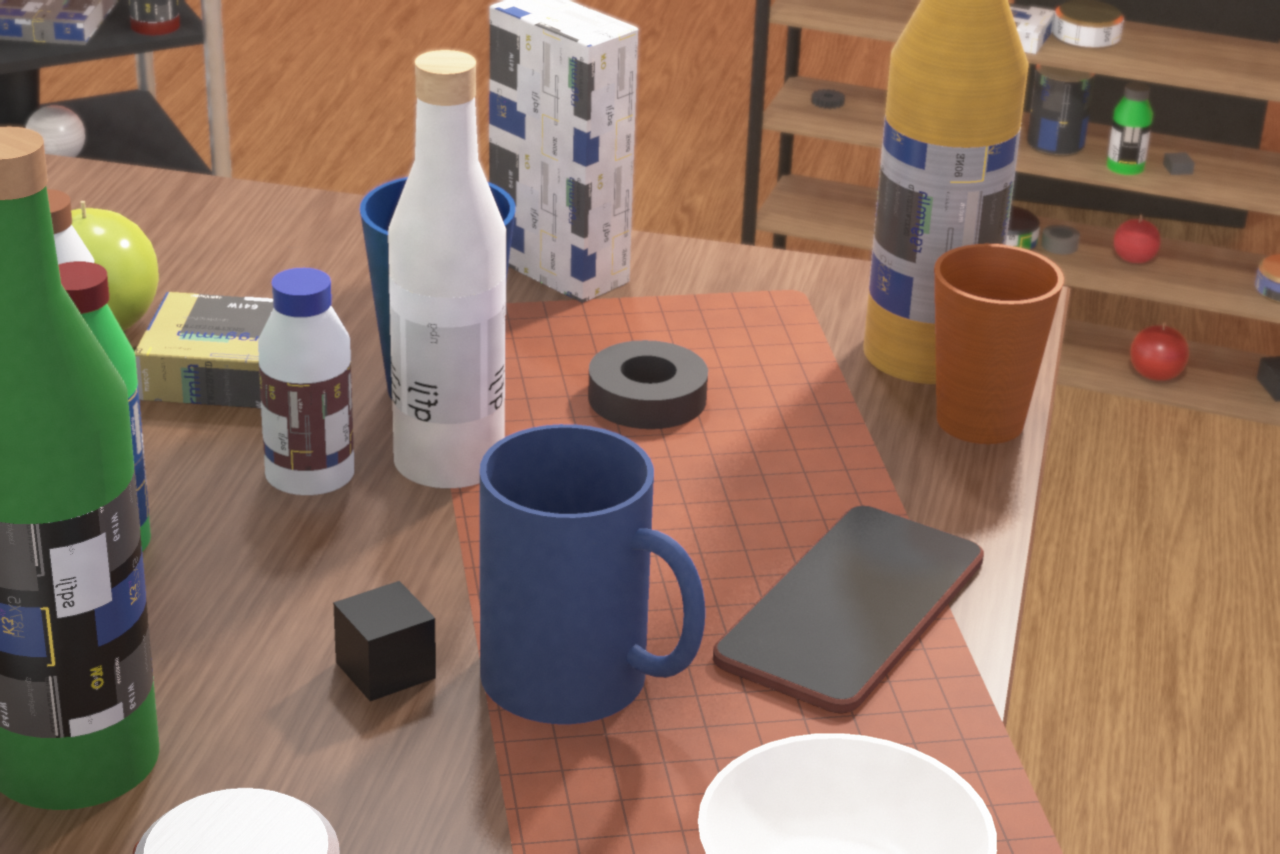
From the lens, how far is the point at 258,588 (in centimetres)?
119.3

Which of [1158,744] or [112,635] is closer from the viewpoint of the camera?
[112,635]

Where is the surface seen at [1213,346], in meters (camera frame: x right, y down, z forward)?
(0.779, -0.109, 3.253)

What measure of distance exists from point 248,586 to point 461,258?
0.642ft

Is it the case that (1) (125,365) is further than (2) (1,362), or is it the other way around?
(1) (125,365)

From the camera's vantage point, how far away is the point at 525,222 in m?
1.467

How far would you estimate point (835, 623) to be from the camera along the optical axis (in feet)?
3.837

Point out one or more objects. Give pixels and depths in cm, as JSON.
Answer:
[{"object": "cup", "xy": [991, 337], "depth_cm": 129.0}, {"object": "mug", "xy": [573, 575], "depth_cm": 106.5}]

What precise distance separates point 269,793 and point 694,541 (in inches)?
15.51

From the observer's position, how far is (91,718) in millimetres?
1026

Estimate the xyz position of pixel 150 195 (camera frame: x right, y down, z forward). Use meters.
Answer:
(-0.320, -0.151, 1.565)

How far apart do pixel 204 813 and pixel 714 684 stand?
1.060 ft

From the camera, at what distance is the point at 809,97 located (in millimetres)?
3196

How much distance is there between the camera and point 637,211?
3.559 m

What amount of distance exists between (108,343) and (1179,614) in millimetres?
1812

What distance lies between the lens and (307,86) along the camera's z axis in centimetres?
391.1

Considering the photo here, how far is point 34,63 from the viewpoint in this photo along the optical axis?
8.373ft

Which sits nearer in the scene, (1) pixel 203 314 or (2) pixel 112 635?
(2) pixel 112 635
